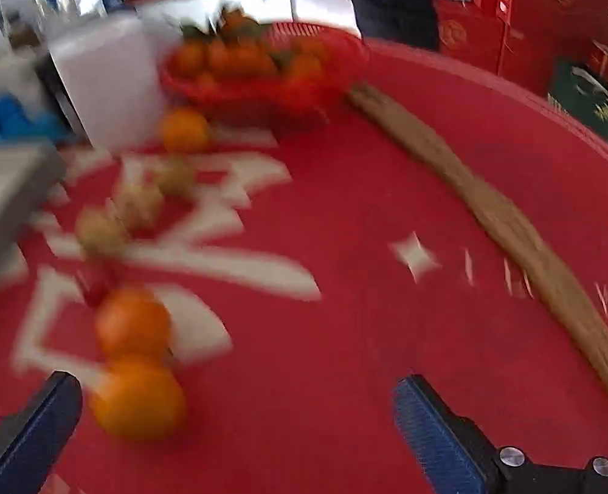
<question>Find the distance between the spot at pixel (492, 280) and the camera.</question>
<answer>19.1 centimetres.</answer>
<question>Along the viewing direction, how far away is the spot at pixel (100, 356)?</question>
<answer>16.5 centimetres.</answer>
<question>How far from the spot at pixel (492, 280) is the spot at pixel (313, 225)?</question>
<answer>10.9 centimetres.</answer>
<question>What distance is there between the spot at pixel (554, 271) and the spot at pixel (343, 104)?</question>
<answer>21.2 centimetres.</answer>
